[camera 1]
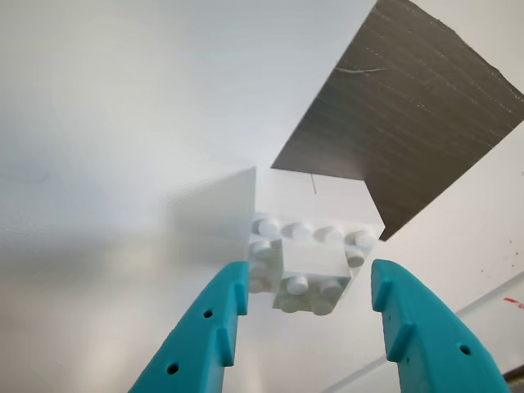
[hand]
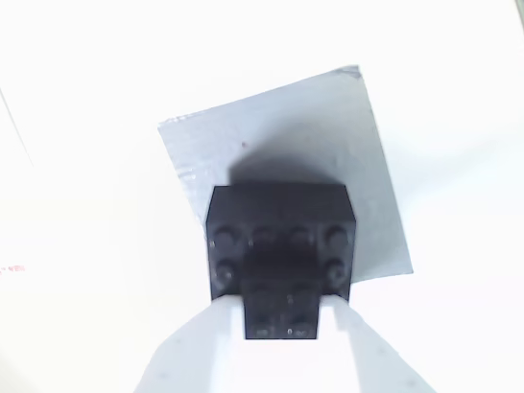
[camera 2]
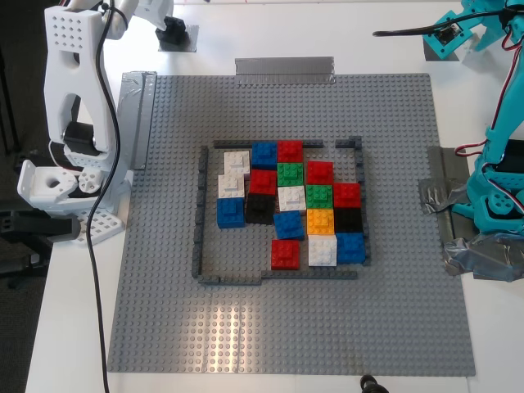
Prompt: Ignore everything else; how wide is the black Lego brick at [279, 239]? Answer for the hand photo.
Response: 1.2 in.

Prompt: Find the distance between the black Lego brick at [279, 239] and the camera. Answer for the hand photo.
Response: 4.4 in.

